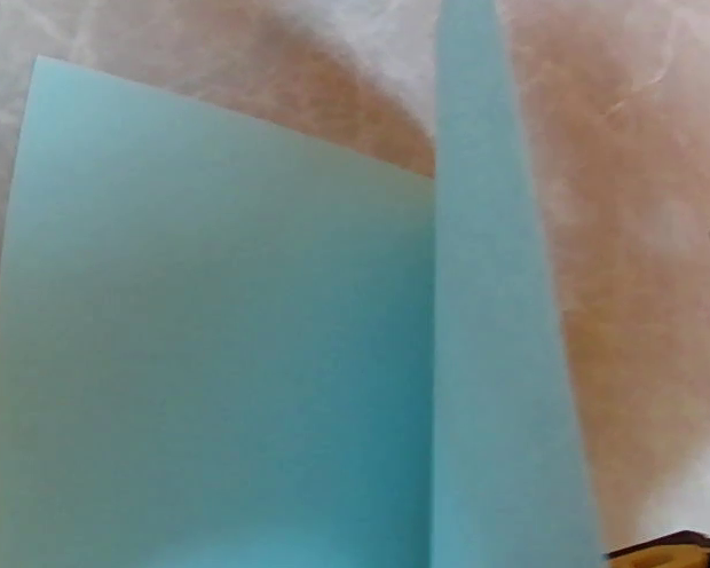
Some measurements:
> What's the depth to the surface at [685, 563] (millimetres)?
Close to 151 mm.
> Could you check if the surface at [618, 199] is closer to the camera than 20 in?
yes
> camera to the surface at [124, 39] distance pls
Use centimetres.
About 12.2 cm from the camera.
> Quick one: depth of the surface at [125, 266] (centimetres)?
The depth is 11.8 cm.
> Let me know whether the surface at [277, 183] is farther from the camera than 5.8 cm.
yes
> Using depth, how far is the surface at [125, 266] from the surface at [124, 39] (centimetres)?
Around 3.9 cm.
